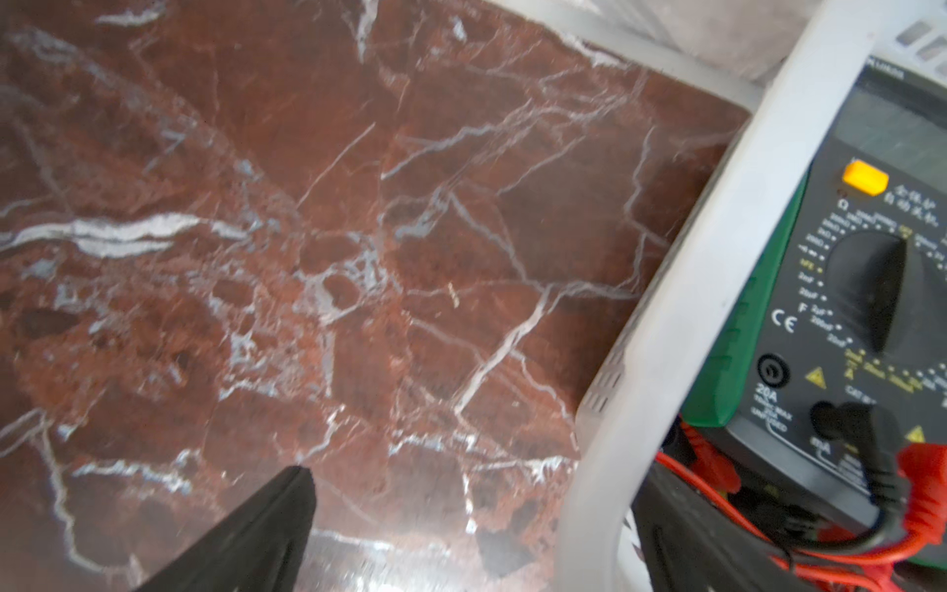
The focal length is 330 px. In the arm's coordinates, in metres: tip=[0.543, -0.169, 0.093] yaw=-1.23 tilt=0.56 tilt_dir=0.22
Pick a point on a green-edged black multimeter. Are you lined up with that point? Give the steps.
Green-edged black multimeter: pixel (833, 331)
Going straight down, the gripper lands at: (460, 411)
Gap right in the image: about 0.129 m
Gap up in the image: about 0.039 m
Image right, in the arm's axes = (cos(yaw), sin(yaw)) = (cos(-1.23), sin(-1.23)) = (0.334, -0.942)
Image up, in the arm's axes = (-sin(yaw), cos(yaw)) = (0.942, 0.334)
Move = gap right * image right + gap up * image up = 0.129 * (0.334, -0.942) + 0.039 * (0.942, 0.334) = (0.080, -0.108) m
Goal = tip + move = (0.543, -0.169) + (0.080, -0.108) = (0.623, -0.277) m
Length of the move = sqrt(0.080^2 + (-0.108)^2) = 0.134 m
Lined up (within 0.02 m)? 0.134 >= 0.02, so no
